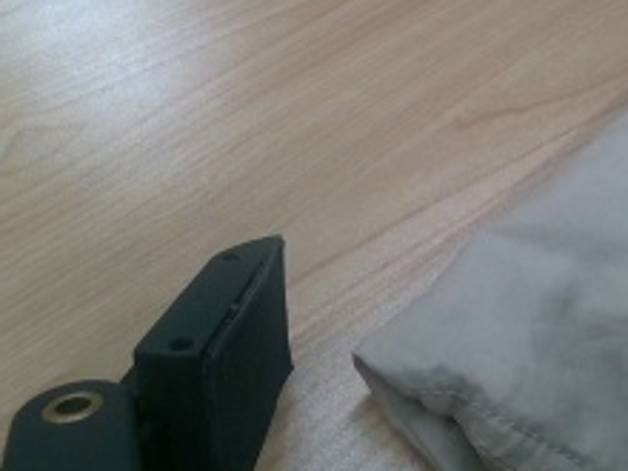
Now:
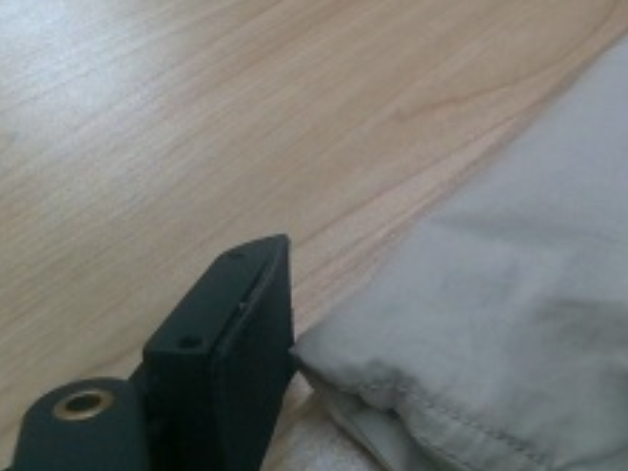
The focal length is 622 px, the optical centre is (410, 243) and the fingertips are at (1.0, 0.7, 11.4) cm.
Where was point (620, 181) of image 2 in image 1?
out of view
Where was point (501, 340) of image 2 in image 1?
[563, 353]
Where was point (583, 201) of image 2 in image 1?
out of view
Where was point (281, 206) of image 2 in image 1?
[340, 207]
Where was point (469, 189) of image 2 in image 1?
[528, 200]
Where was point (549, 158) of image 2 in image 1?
[612, 173]
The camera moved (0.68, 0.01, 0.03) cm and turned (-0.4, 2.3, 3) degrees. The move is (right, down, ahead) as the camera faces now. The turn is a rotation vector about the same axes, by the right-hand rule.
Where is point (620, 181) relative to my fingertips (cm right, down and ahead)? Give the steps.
In image 1: out of view, so can't triangulate
Depth by eye ≈ 12.1 cm
Right of the camera = (x - centre x) · depth / focal length = (620 - 410) · 12.1 / 622 = 4.1 cm
Down from the camera = (y - centre y) · depth / focal length = (181 - 243) · 12.1 / 622 = -1.2 cm
Offset = (right, down, depth) - fingertips = (4.1, -1.2, 12.1) - (1.0, 0.7, 11.4) = (3.1, -1.9, 0.7) cm
Between the fingers? maybe
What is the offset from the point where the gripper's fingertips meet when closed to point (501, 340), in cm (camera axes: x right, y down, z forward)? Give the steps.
In image 1: (563, 353)
Lens distortion: small
Corrected for the turn = (563, 353) rotated by (0.4, -2.3, -3) degrees = (542, 340)
Parallax in x = 542 - 501 = 41 px
Pixels from centre = 542 - 410 = 132 px
Depth = (focal length · move right - pixels from centre · move ahead) / parallax = (622 · 0.68 - 132 · 0.03) / 41 = (422.96 - 3.96) / 41 = 419 / 41 = 10.2 cm
Right of the camera = (x - centre x) · depth / focal length = (501 - 410) · 10.2 / 622 = 1.5 cm
Down from the camera = (y - centre y) · depth / focal length = (340 - 243) · 10.2 / 622 = 1.6 cm
Offset = (right, down, depth) - fingertips = (1.5, 1.6, 10.2) - (1.0, 0.7, 11.4) = (0.5, 0.9, -1.2) cm
Between the fingers? yes
